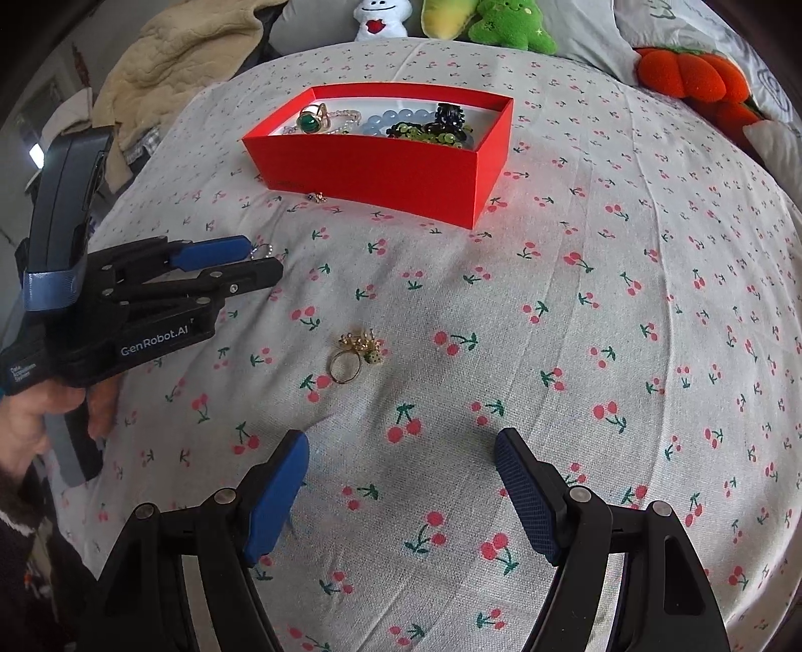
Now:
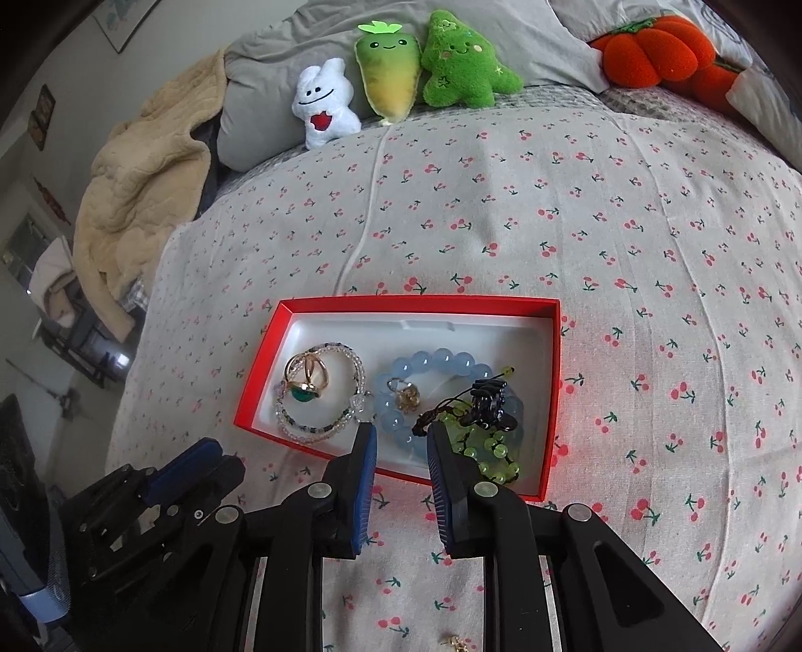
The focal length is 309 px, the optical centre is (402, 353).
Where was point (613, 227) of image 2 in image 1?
[583, 128]
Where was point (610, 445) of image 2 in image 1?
[545, 212]
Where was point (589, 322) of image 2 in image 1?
[541, 150]
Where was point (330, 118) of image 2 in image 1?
[383, 26]
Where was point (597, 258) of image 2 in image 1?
[562, 134]
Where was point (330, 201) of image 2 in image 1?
[364, 69]
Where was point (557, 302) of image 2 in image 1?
[510, 101]
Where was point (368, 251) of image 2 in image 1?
hidden
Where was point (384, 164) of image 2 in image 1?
[416, 56]
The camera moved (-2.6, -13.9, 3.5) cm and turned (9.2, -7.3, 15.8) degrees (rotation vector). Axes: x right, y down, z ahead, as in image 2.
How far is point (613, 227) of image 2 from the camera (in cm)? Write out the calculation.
In image 1: (583, 128)
Lens distortion: too large to triangulate
Depth ≈ 19.7 cm
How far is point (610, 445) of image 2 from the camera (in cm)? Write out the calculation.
In image 1: (545, 212)
Lens distortion: too large to triangulate
Depth ≈ 13.8 cm
